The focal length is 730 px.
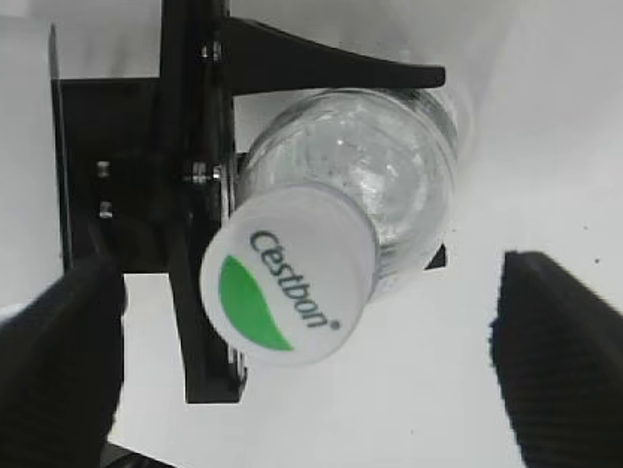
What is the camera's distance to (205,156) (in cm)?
22.6

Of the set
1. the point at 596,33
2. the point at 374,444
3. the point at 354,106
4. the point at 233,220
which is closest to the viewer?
the point at 233,220

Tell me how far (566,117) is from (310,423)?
18.2 cm

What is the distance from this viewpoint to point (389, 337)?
0.33 meters

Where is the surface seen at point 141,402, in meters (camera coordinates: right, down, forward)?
(-0.084, 0.082, 0.375)

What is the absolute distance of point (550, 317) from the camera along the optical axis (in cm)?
9.8

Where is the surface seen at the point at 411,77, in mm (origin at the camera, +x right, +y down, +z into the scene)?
(32, -50, 229)

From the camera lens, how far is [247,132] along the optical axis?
1.039 ft

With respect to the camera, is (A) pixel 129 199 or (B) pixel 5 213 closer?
(B) pixel 5 213

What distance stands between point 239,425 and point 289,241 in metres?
0.25

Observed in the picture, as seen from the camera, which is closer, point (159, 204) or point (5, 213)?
point (5, 213)

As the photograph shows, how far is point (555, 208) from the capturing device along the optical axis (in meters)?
0.30

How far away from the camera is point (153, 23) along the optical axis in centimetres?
31.4

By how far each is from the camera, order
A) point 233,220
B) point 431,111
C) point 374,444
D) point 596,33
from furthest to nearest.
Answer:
point 374,444 > point 596,33 > point 431,111 > point 233,220

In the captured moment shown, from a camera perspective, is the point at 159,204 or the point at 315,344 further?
the point at 159,204

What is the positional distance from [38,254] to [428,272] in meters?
0.19

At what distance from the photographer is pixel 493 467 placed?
0.34 meters

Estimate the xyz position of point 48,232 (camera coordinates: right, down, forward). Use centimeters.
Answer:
(-6.0, -0.1, 16.9)

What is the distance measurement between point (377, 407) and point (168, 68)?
192 millimetres

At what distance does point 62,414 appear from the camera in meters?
0.10

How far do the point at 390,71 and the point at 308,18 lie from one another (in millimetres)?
84

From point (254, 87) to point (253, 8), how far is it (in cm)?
9.3

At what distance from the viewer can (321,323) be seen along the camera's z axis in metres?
0.14
